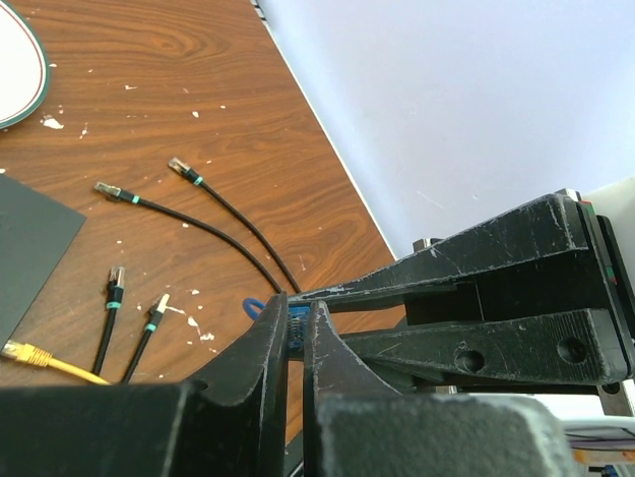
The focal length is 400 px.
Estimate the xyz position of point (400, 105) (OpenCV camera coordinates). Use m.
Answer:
(0.153, -0.244, 0.725)

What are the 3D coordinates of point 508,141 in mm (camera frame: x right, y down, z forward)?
(310, -157, 637)

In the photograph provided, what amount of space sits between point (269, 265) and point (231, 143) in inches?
7.54

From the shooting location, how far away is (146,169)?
18.70 inches

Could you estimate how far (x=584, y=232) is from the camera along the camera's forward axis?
0.435ft

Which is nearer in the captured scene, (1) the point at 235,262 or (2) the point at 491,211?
(1) the point at 235,262

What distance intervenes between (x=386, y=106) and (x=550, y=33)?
27.7cm

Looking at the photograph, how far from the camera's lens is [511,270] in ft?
0.50

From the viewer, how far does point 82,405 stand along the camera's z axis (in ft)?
0.11

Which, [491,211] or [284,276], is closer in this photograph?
[284,276]

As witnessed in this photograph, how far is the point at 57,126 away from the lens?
0.42 meters

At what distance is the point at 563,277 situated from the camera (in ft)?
0.45

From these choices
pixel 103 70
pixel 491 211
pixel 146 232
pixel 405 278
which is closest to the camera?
pixel 405 278

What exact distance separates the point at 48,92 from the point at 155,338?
29.2 centimetres

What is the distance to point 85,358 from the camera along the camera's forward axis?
0.36m

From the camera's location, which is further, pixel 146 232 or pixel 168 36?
pixel 168 36

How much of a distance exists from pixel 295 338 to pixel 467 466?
11.9cm

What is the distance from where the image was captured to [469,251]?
0.15m

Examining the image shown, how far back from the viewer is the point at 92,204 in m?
0.42

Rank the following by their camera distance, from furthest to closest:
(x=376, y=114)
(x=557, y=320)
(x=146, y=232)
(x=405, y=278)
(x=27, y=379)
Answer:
(x=376, y=114), (x=146, y=232), (x=27, y=379), (x=405, y=278), (x=557, y=320)

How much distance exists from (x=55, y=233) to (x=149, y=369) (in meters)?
0.16

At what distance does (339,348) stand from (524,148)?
645mm

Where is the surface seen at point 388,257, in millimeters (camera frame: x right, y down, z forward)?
(134, 36, 745)
